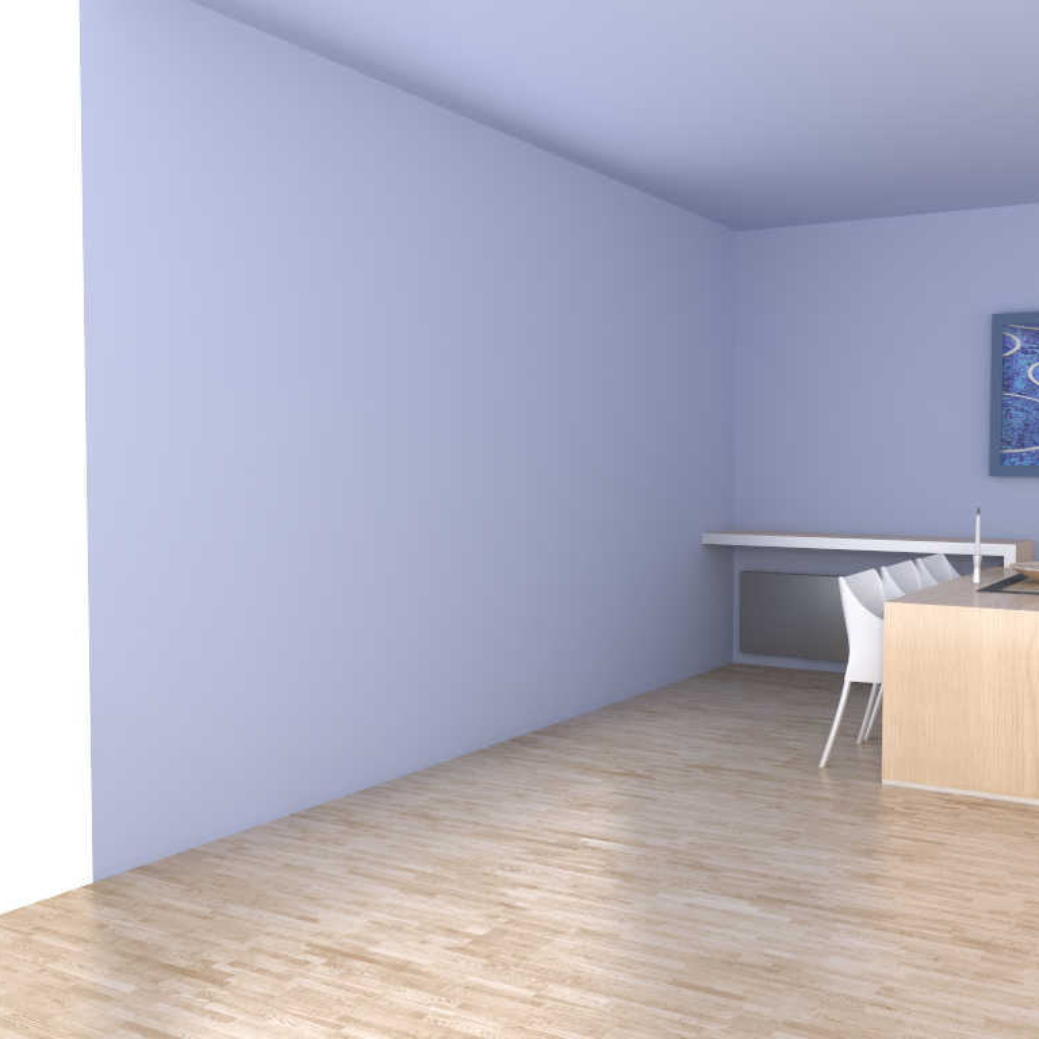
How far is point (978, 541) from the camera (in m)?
5.449
